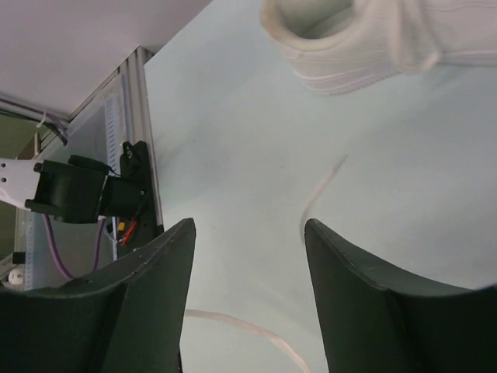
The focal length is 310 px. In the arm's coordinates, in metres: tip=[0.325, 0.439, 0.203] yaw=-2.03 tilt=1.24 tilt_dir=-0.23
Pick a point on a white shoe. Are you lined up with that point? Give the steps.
White shoe: pixel (365, 39)
Going straight down, the gripper lands at: (355, 248)
Gap right in the image: about 0.049 m
Gap up in the image: about 0.151 m
Image right, in the arm's axes = (cos(yaw), sin(yaw)) = (cos(-2.03), sin(-2.03)) = (-0.443, -0.896)
Image up, in the arm's axes = (-sin(yaw), cos(yaw)) = (0.896, -0.443)
Move = gap right * image right + gap up * image up = 0.049 * (-0.443, -0.896) + 0.151 * (0.896, -0.443) = (0.114, -0.111) m
Goal = tip + move = (0.325, 0.439) + (0.114, -0.111) = (0.439, 0.328) m
Length of the move = sqrt(0.114^2 + (-0.111)^2) = 0.159 m
Lined up (within 0.02 m)? 0.159 >= 0.02, so no
